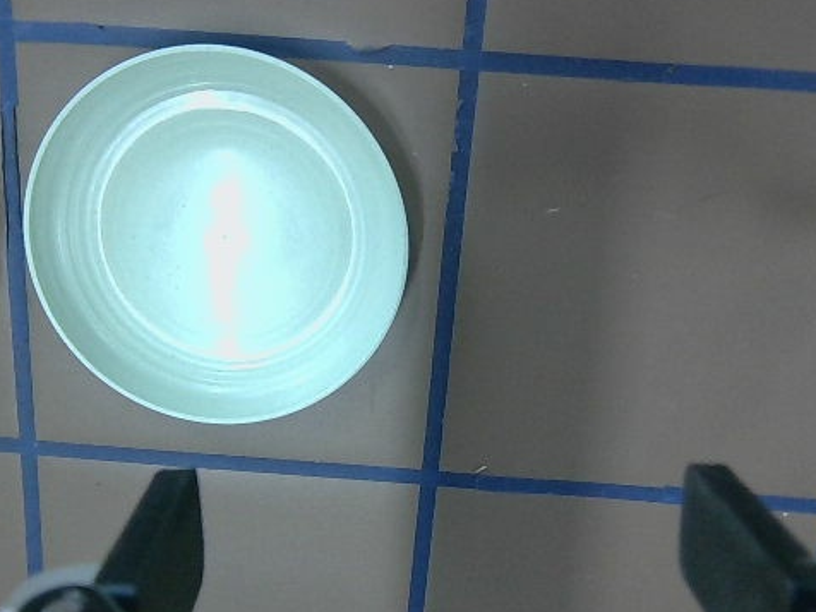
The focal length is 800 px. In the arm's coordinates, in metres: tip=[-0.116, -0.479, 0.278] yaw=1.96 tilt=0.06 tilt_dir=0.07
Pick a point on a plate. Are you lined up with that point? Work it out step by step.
Plate: pixel (215, 222)
Spot straight below the gripper: (425, 225)
Gap right in the picture ≈ -0.110 m
Gap up in the picture ≈ 0.004 m
Picture right, in the arm's axes = (cos(yaw), sin(yaw)) = (cos(1.96), sin(1.96)) = (-0.379, 0.925)
Picture up, in the arm's axes = (-sin(yaw), cos(yaw)) = (-0.925, -0.379)
Move = gap right × picture right + gap up × picture up = -0.110 × (-0.379, 0.925) + 0.004 × (-0.925, -0.379) = (0.038, -0.103) m
Target = tip + move = (-0.116, -0.479) + (0.038, -0.103) = (-0.078, -0.582) m
Distance to move = √(0.038² + (-0.103)²) = 0.110 m
Lined up (within 0.02 m)? 0.110 ≥ 0.02, so no
